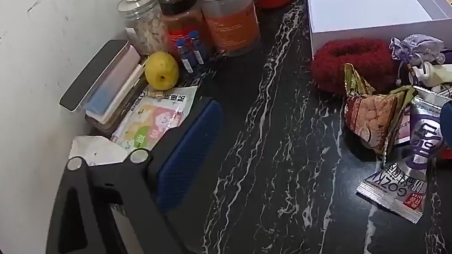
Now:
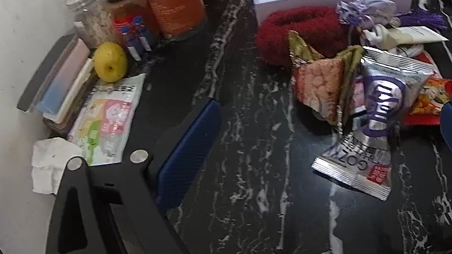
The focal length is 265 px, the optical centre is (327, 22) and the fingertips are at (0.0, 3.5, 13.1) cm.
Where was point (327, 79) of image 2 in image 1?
[379, 114]
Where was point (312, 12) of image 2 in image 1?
[367, 45]
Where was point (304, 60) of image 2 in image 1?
[358, 93]
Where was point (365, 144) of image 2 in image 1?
[407, 174]
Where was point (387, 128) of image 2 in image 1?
[427, 162]
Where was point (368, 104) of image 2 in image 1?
[414, 139]
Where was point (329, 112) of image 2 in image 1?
[377, 142]
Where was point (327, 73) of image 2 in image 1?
[380, 108]
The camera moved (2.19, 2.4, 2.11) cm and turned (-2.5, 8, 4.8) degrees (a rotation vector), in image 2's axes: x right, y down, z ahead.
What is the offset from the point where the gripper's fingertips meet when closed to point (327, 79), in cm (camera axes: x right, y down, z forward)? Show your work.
Match in image 1: (379, 114)
Lens distortion: too large to triangulate
Depth by eye ~ 22.0 cm
Right of the camera = (x - centre x) * depth / focal length = (327 - 327) * 22.0 / 265 = 0.0 cm
Down from the camera = (y - centre y) * depth / focal length = (79 - 22) * 22.0 / 265 = 4.7 cm
From the fingertips = (right, down, depth) - fingertips = (0.0, 4.7, 22.0) - (0.0, 3.5, 13.1) = (0.0, 1.2, 8.9) cm
Between the fingers? no
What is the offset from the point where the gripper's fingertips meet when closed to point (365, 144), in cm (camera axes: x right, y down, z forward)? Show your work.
Match in image 1: (407, 174)
Lens distortion: too large to triangulate
Depth by eye ~ 19.1 cm
Right of the camera ~ 3.0 cm
Down from the camera ~ 9.5 cm
From the fingertips = (right, down, depth) - fingertips = (3.0, 9.5, 19.1) - (0.0, 3.5, 13.1) = (3.0, 6.0, 6.0) cm
Between the fingers? no
